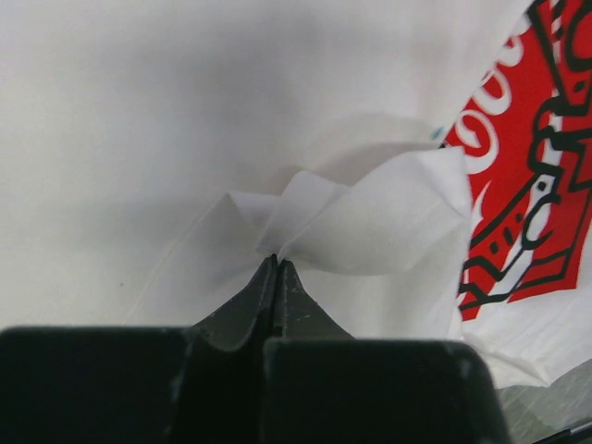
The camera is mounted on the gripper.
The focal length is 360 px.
**Question:** Out of point [491, 430] and point [413, 33], which is closer in? Answer in a sentence.
**Answer:** It's point [491, 430].

**Question:** How distant is point [474, 100] from point [171, 178]? Tell me briefly.
**Answer:** Just about 155 mm.

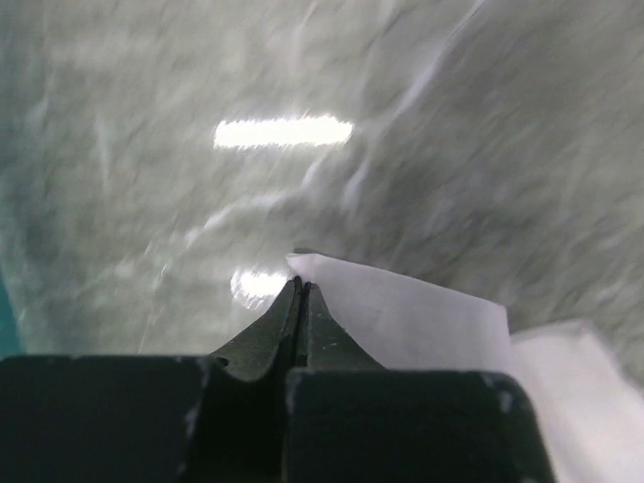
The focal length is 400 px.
**Question:** Out of point [52, 317] and point [624, 229], which is closer in? Answer in a sentence.
**Answer:** It's point [624, 229].

**Question:** How distant is point [474, 277] from point [158, 136]? Tell me briefly.
**Answer:** Just about 127 mm.

